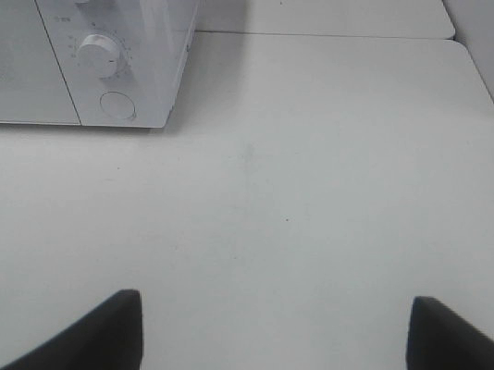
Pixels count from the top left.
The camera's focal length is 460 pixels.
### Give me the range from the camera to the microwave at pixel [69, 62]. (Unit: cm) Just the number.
44.3

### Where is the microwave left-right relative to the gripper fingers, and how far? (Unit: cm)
left by 19.3

